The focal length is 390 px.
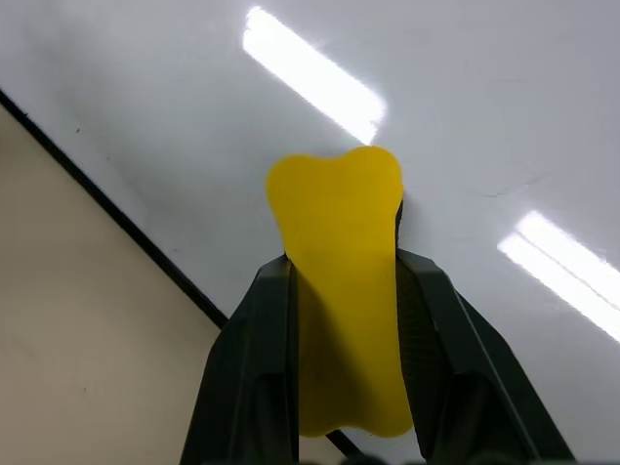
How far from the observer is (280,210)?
9.6 cm

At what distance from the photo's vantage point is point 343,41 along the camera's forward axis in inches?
5.28

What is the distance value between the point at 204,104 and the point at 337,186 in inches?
2.79

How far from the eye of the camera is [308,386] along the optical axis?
0.295 feet

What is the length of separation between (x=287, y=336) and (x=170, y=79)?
0.113 metres

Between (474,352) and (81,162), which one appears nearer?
(474,352)

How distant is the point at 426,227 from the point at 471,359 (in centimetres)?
6.8

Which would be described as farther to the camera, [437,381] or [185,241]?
[185,241]

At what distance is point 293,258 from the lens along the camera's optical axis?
0.093 meters

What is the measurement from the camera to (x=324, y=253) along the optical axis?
9.3 centimetres

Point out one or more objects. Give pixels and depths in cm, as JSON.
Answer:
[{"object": "eraser", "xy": [339, 291], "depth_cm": 9.1}]

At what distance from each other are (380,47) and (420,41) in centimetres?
1.3

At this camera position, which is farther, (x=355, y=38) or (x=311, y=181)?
(x=355, y=38)

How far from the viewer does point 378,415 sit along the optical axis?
0.287 ft

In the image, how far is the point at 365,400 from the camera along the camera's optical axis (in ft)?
0.288

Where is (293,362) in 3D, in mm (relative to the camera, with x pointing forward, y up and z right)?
(70, -24, -3)

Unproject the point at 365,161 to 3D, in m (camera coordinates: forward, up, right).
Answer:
(0.097, 0.018, 0.014)

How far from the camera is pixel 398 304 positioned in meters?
0.089
